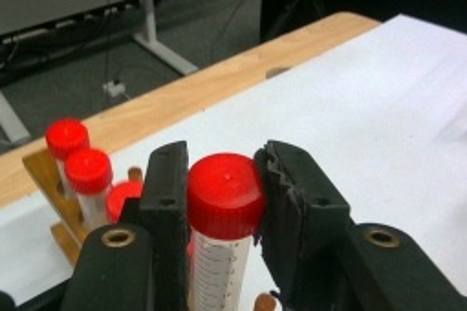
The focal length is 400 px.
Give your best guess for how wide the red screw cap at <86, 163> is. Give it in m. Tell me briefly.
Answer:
The red screw cap at <86, 163> is approximately 0.020 m in width.
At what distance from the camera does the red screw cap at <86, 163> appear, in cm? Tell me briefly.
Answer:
The distance from the camera to the red screw cap at <86, 163> is 18.1 cm.
